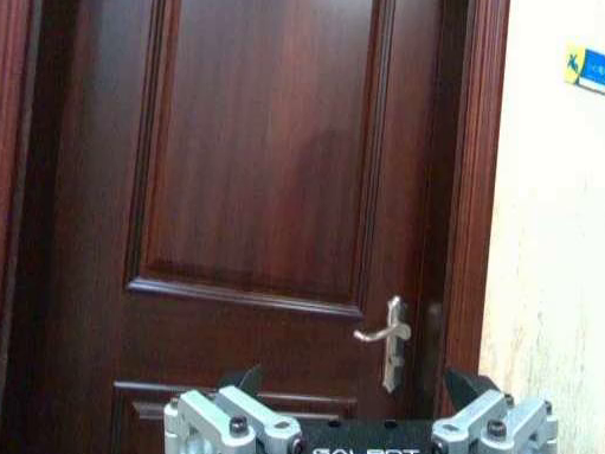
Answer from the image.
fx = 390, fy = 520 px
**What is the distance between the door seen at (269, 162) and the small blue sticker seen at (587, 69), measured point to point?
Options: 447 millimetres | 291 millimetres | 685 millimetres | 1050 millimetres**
685 millimetres

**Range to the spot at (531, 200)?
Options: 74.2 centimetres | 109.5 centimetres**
74.2 centimetres

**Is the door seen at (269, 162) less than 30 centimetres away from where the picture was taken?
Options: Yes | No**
No

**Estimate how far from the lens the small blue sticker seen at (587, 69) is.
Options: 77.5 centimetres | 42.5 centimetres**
77.5 centimetres

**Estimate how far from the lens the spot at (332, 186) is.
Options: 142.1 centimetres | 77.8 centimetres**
77.8 centimetres

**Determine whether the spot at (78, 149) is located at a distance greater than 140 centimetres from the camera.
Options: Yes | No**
No

